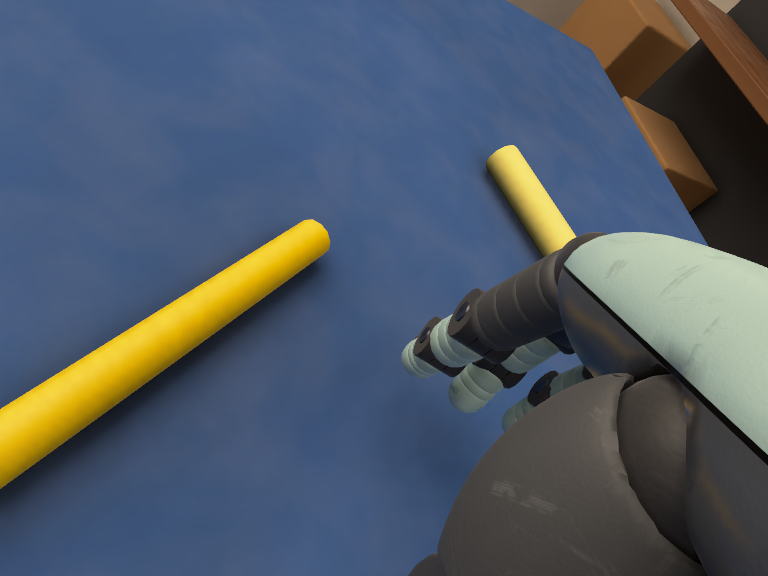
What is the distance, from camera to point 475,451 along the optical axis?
0.236 metres

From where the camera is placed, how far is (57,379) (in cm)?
15.5

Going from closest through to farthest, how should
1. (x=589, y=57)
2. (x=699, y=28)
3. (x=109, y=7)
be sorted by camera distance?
(x=109, y=7)
(x=589, y=57)
(x=699, y=28)

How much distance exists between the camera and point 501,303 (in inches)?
5.74

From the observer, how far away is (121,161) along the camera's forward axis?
22.4cm

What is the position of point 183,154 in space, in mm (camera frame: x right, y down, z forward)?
(-82, -54, 243)

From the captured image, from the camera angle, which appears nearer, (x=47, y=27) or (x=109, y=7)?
(x=47, y=27)

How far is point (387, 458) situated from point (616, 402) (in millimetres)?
148

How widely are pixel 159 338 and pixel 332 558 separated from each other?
0.084 metres

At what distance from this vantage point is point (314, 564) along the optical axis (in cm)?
17.8

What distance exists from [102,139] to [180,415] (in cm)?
11.3

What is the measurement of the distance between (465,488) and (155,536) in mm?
109

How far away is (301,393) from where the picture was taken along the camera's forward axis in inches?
8.22

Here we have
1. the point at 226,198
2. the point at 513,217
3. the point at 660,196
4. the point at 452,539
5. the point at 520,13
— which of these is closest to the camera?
the point at 452,539

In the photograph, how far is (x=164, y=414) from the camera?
17.9 cm

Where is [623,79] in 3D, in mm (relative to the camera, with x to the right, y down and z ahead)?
(626, -545, 1563)

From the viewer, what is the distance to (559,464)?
0.242ft

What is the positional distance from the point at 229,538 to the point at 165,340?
5.9cm

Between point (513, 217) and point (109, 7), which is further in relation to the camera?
point (513, 217)

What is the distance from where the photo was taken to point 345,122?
319 millimetres

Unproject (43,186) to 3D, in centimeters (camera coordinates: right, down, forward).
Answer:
(-11.4, -3.4, 20.1)

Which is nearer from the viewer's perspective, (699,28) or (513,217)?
(513,217)

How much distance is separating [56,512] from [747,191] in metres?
1.356
